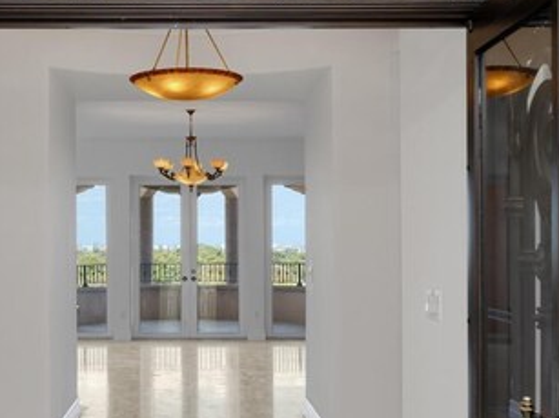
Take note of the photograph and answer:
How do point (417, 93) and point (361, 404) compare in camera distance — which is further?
point (361, 404)

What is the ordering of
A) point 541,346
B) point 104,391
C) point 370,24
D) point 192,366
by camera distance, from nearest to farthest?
point 541,346 → point 370,24 → point 104,391 → point 192,366

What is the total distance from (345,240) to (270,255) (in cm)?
680

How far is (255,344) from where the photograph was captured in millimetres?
12894

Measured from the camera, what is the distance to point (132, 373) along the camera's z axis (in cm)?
1021

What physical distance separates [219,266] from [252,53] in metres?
7.38

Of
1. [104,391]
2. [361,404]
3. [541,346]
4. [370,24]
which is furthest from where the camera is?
[104,391]

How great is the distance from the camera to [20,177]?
20.5 feet

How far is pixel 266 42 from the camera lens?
22.1ft

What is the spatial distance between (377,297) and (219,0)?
408 centimetres

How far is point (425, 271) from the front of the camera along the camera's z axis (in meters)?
4.02

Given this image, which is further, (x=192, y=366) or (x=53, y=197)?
(x=192, y=366)

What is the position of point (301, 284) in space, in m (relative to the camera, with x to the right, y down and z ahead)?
(0.31, 1.10, 14.09)

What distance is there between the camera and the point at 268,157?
43.5 feet

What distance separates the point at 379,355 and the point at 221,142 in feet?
23.7

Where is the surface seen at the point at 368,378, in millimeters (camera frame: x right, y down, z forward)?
(579, 1112, 6341)

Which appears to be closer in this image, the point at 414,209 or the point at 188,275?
the point at 414,209

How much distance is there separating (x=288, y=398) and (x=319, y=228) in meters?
2.24

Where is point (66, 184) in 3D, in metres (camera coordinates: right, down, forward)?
(-1.60, -0.19, 7.16)

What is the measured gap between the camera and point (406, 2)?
8.68 ft

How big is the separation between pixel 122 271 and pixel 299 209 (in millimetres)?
2631

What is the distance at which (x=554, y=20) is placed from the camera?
84.1 inches

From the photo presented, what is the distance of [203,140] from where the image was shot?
514 inches
